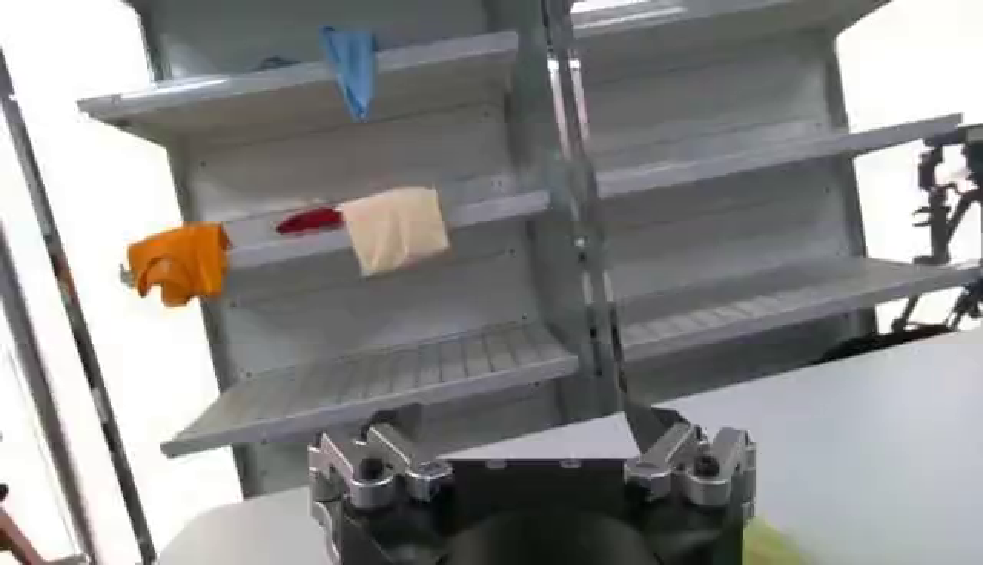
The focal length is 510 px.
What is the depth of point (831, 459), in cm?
47.3
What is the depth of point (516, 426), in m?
1.48
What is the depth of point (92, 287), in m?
1.50
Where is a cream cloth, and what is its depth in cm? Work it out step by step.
Position in the image: (393, 220)
Endpoints: (353, 242), (442, 212)
Apparent size = sqrt((442 - 353)^2 + (242 - 212)^2) = 94 px
Physical size ≈ 19.1 cm
Depth = focal length * physical size / apparent size = 510 * 19.1 / 94 = 103.6 cm
